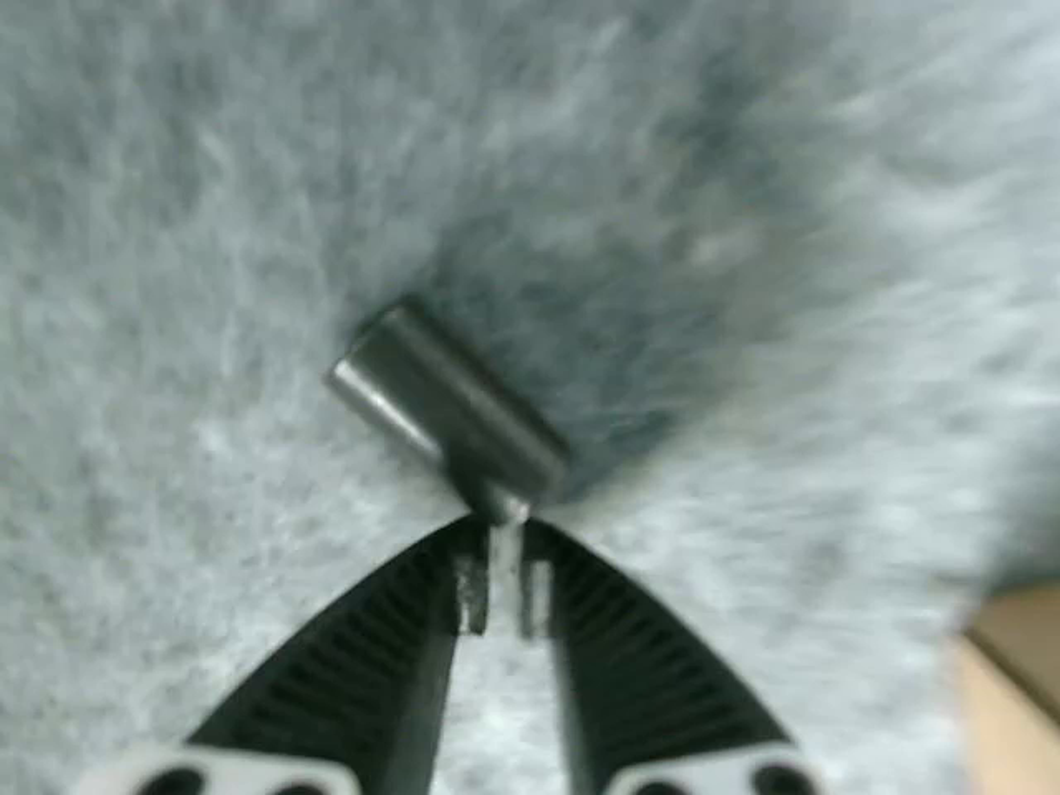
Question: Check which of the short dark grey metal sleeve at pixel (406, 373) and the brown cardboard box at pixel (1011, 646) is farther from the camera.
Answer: the brown cardboard box

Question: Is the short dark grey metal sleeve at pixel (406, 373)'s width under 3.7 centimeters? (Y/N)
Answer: Y

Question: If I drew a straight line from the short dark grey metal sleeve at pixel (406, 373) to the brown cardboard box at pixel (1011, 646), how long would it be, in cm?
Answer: around 12 centimeters

